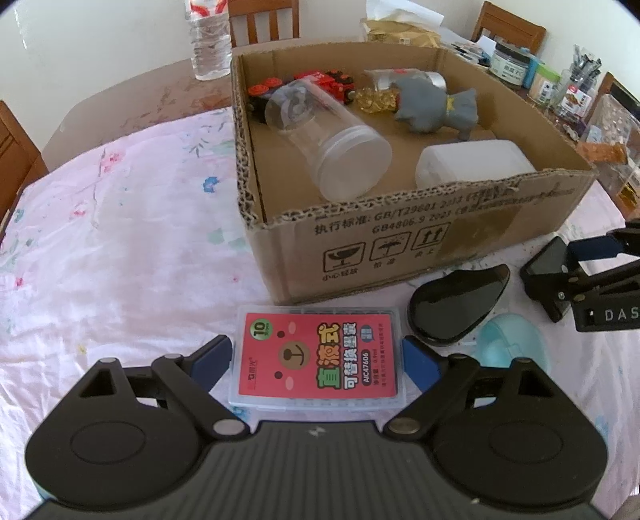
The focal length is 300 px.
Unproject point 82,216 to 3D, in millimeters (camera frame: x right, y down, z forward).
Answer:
(-219, -49, 212)

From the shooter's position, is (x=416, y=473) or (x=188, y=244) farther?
(x=188, y=244)

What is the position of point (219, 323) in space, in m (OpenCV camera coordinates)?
(-0.057, 0.032, 0.166)

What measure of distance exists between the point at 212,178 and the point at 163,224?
0.058 m

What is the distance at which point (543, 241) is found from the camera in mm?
200

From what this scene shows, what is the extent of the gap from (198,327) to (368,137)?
0.484 ft

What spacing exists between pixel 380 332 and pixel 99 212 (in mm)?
252

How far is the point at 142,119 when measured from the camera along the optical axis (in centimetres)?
30.9

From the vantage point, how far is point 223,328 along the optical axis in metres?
0.164

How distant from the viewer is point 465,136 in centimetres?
22.8

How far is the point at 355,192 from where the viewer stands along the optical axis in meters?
0.189

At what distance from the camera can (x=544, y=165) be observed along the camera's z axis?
193 millimetres

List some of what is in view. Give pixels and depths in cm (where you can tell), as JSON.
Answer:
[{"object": "worktop", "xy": [120, 240], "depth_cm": 19.6}, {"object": "shared cardboard box", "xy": [400, 248], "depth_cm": 14.6}, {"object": "red-labelled clear case", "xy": [318, 358]}]

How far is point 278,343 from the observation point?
14.2cm

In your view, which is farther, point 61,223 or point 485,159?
point 61,223

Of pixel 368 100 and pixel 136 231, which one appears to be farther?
pixel 368 100

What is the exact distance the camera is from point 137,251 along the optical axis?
0.191m

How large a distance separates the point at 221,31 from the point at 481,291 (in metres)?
0.440
